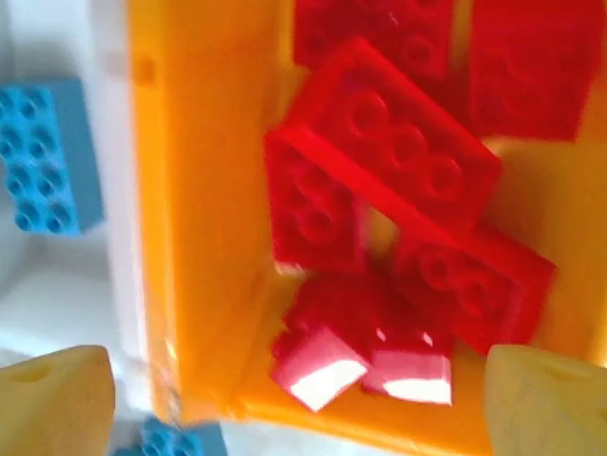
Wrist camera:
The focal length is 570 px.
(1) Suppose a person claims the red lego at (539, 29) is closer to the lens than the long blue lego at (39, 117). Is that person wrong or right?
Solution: right
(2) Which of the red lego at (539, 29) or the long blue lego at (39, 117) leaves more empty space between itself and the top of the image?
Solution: the long blue lego
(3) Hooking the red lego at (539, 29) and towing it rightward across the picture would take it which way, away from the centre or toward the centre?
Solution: away from the centre
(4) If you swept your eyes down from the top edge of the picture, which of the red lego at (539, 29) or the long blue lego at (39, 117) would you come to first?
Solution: the red lego
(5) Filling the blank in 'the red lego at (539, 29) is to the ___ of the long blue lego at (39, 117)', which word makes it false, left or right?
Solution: left
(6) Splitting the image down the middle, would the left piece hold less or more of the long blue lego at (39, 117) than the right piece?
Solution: more
